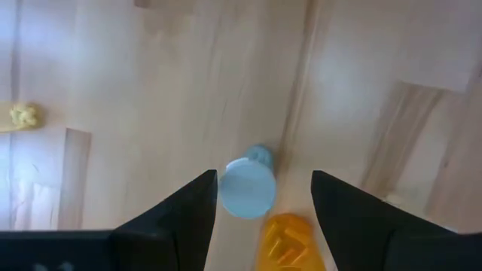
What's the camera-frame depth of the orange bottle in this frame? Seen from the camera, the orange bottle lies at a depth of 156 millimeters.
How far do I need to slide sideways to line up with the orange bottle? With respect to the gripper tips, the lateral displacement of the orange bottle is 19 millimeters right.
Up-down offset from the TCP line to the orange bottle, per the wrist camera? In the gripper's frame, the orange bottle sits relative to its pointing line, up or down, at 68 millimeters down.
